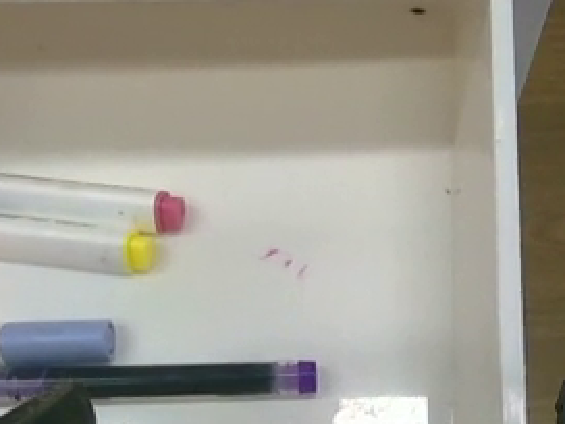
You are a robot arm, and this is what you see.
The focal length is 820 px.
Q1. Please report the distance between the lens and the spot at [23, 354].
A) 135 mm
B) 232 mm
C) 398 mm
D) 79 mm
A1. B

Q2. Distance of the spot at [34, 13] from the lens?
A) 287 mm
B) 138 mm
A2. A

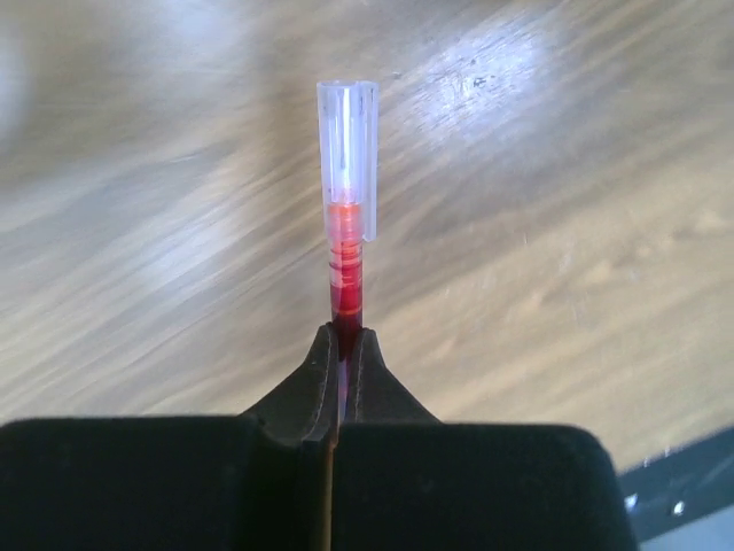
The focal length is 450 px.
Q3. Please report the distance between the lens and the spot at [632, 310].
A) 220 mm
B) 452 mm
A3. A

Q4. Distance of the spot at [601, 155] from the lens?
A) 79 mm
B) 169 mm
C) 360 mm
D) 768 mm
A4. B

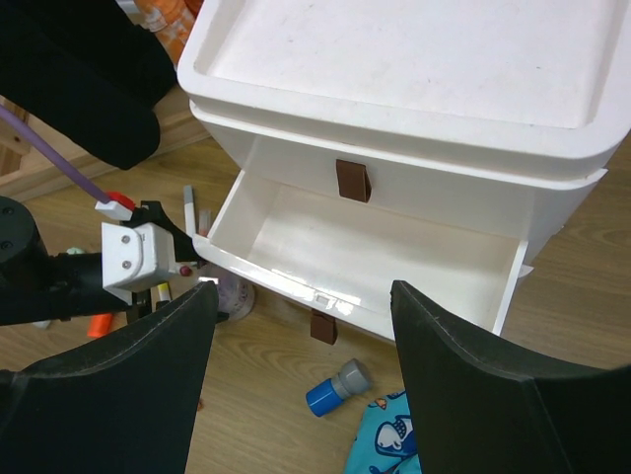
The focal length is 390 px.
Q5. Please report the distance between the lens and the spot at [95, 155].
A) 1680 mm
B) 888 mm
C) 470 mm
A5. C

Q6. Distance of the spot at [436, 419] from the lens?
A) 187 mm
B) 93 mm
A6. B

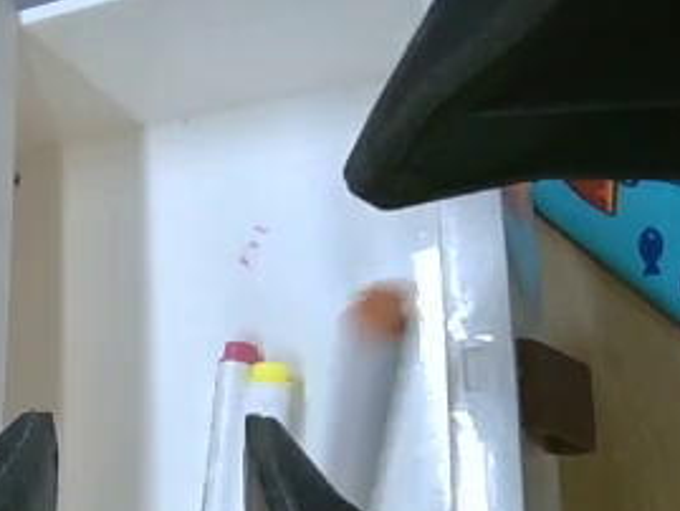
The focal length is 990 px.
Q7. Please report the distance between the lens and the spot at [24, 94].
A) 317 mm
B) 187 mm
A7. A

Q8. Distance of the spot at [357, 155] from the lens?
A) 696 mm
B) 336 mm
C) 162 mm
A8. C

